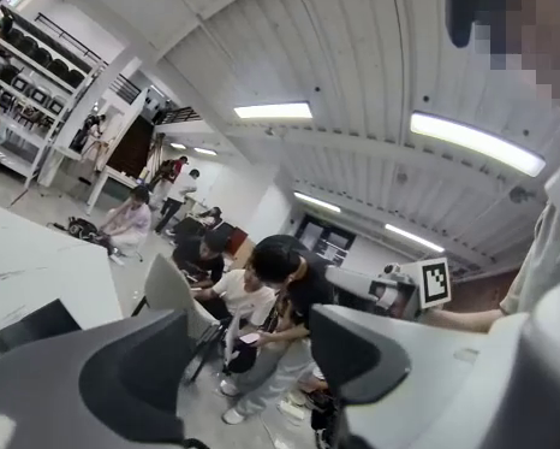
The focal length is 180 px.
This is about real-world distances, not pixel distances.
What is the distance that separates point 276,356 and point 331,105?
262.4 cm

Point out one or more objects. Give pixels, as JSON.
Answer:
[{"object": "telephone", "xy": [35, 328]}]

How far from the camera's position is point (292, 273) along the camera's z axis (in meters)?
0.85

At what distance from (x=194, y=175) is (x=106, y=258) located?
331.3 cm

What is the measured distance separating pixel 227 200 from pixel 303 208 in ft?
7.24

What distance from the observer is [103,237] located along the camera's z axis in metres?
1.37

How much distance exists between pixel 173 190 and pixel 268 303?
2778 mm

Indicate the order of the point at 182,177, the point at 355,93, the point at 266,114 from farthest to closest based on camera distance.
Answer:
the point at 182,177 > the point at 266,114 > the point at 355,93

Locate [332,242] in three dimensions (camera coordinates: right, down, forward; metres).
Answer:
(1.433, 0.490, 4.995)

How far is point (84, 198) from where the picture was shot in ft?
6.32

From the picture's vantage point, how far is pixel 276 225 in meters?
5.04

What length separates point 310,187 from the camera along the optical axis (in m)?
4.66

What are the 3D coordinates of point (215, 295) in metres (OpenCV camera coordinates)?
(-0.500, 0.577, 1.341)

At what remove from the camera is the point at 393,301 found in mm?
222

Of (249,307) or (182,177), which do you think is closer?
(249,307)

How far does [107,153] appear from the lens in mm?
2983

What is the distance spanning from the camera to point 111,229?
1.54 m

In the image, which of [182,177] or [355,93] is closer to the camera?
[355,93]
